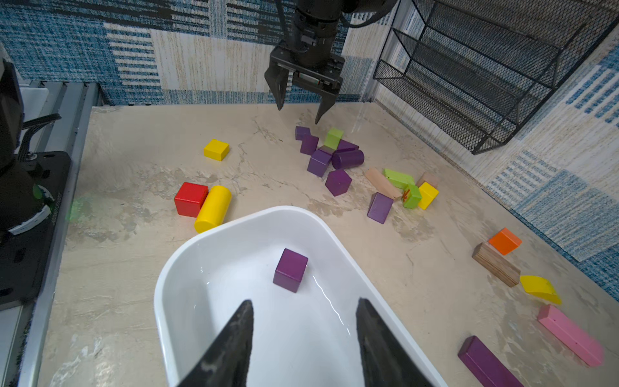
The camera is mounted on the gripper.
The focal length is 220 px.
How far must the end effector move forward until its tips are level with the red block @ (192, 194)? 17.8cm
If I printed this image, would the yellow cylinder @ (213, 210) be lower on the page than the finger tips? no
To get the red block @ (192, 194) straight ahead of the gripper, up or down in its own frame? down
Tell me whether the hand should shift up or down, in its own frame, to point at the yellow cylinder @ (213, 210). down
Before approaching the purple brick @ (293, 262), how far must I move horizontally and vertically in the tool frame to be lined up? left by 1.5cm, then down by 8.4cm
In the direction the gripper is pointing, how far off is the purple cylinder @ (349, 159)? 33.2cm
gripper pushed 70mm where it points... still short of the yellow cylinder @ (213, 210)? yes
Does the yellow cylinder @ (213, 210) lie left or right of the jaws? left
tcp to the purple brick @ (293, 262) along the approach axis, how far 12.0cm
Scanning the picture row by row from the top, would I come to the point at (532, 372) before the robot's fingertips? no
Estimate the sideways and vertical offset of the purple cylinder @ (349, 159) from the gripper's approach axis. right by 7.9cm, then down by 4.4cm
